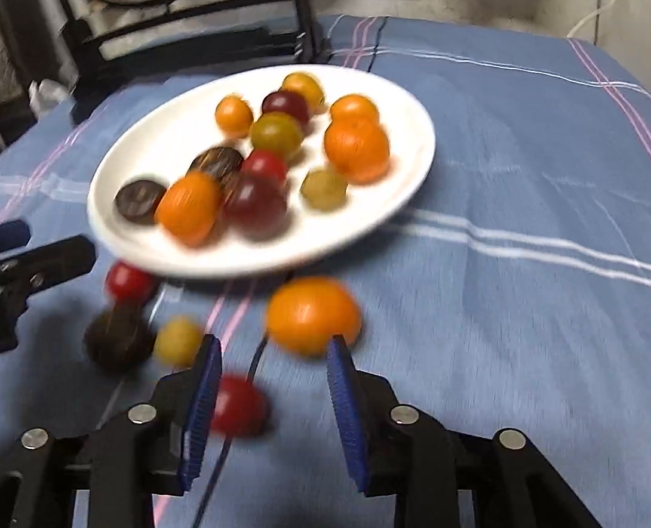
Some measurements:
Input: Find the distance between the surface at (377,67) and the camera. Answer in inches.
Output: 15.1 in
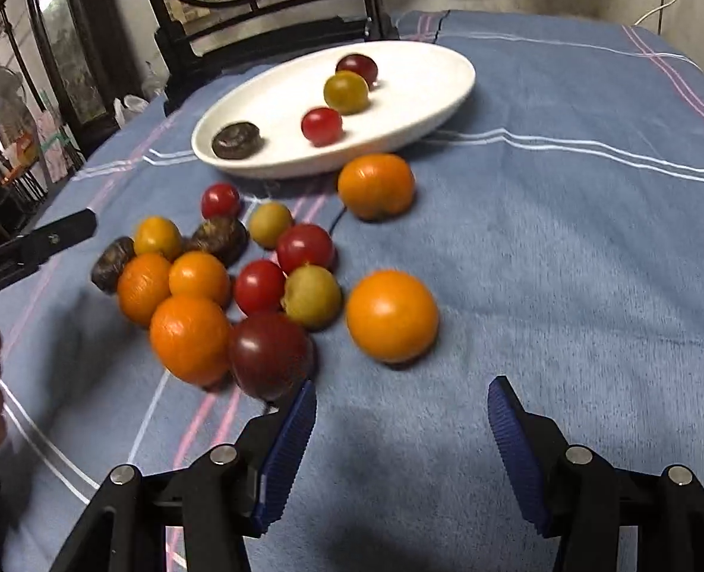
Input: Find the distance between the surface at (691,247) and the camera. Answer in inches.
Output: 5.4 in
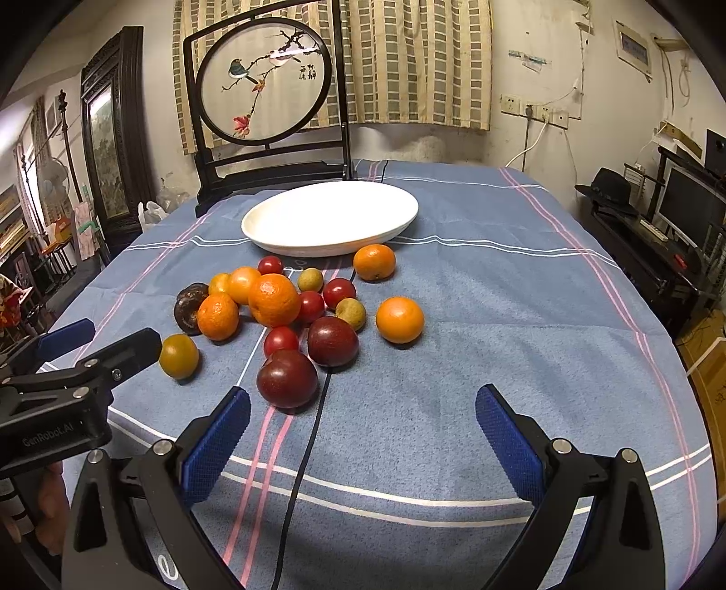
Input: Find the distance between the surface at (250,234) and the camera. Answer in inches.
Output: 12.6 in
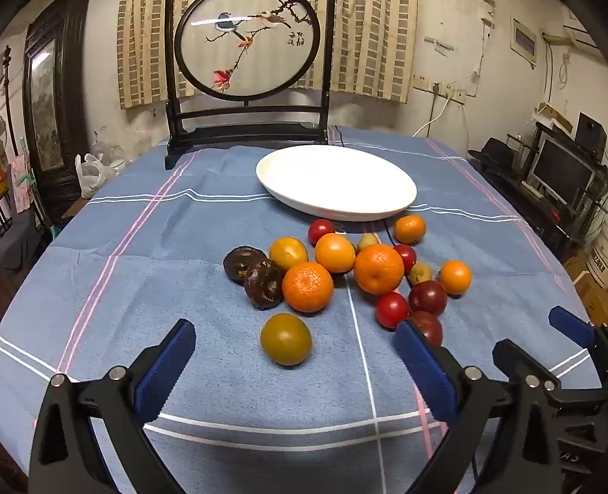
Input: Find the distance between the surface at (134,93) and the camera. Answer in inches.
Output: 33.1 in
